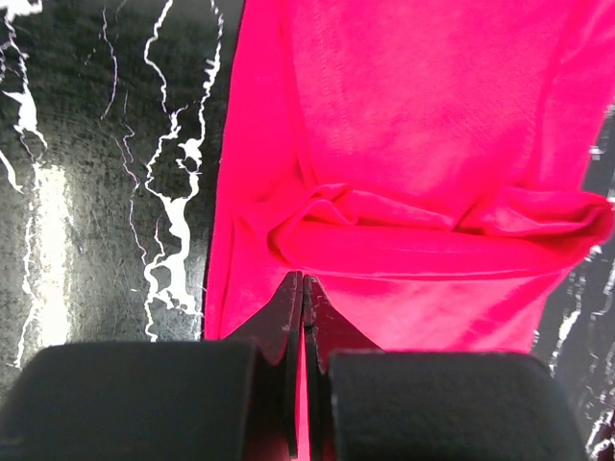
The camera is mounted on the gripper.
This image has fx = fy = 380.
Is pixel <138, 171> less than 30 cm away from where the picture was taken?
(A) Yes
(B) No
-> (A)
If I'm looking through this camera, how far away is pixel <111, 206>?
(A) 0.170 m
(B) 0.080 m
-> (A)
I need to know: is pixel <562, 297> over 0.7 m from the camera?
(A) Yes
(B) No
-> (B)
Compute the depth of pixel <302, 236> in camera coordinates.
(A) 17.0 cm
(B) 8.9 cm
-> (A)
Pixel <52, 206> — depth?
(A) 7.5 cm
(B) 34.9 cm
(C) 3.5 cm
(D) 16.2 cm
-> (D)
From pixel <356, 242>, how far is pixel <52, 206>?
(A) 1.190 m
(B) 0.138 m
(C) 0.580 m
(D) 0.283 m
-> (B)
